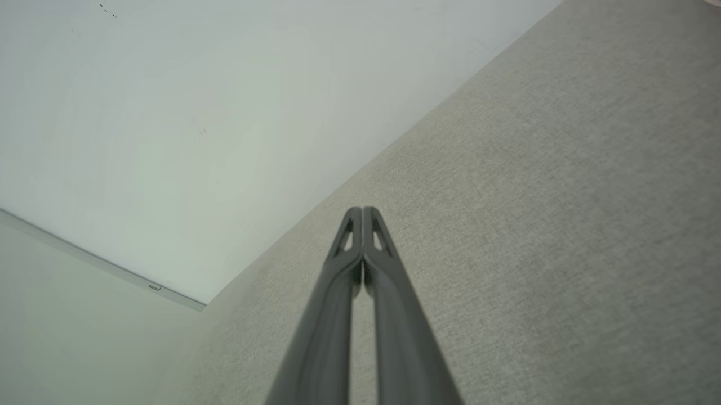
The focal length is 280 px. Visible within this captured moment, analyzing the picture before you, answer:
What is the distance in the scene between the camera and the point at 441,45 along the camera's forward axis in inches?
20.64

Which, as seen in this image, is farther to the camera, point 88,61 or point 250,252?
point 250,252

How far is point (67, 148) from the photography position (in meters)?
0.649

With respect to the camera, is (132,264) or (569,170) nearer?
(569,170)

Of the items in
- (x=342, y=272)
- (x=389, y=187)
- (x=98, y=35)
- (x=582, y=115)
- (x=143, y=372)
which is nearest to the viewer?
(x=342, y=272)

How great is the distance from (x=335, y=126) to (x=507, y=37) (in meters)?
0.376

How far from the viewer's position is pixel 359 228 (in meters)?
0.094

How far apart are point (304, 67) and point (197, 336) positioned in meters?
0.577

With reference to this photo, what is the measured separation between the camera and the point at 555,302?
143 mm

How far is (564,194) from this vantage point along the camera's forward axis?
172 mm

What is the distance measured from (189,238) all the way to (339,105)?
60.3 centimetres

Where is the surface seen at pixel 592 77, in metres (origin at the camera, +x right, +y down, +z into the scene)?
(0.185, -0.097, 0.212)

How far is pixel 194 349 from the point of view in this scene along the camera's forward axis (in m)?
0.506

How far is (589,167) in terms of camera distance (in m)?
0.171

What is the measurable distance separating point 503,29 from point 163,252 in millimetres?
1060

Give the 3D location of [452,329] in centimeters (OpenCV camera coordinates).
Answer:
(5.9, 8.2, 17.4)

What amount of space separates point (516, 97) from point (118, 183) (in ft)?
2.948

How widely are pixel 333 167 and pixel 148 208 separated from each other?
20.93 inches

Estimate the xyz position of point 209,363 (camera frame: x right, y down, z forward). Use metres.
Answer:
(-0.227, 0.248, 0.410)

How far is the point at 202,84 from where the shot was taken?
0.566 meters

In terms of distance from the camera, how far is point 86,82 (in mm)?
563

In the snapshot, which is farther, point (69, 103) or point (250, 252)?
point (250, 252)

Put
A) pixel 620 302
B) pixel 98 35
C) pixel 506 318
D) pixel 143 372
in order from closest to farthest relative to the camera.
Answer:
pixel 620 302 < pixel 506 318 < pixel 98 35 < pixel 143 372
